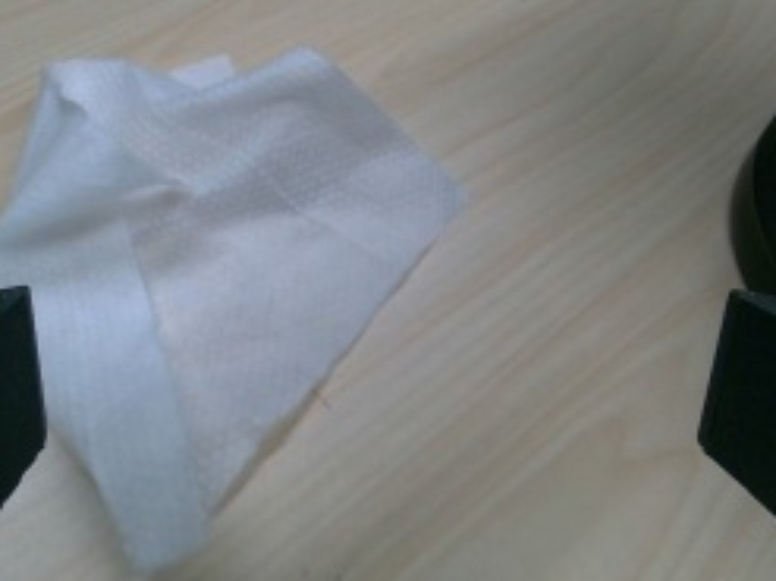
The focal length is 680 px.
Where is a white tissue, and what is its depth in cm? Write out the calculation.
Pixel: (230, 208)
Opposite edges: (23, 154), (318, 380)
Apparent size = sqrt((318 - 23)^2 + (380 - 154)^2) = 372 px
Physical size ≈ 12.7 cm
Depth = focal length * physical size / apparent size = 680 * 12.7 / 372 = 23.2 cm
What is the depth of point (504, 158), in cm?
27.4
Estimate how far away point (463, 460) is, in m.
0.200
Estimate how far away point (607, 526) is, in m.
0.191
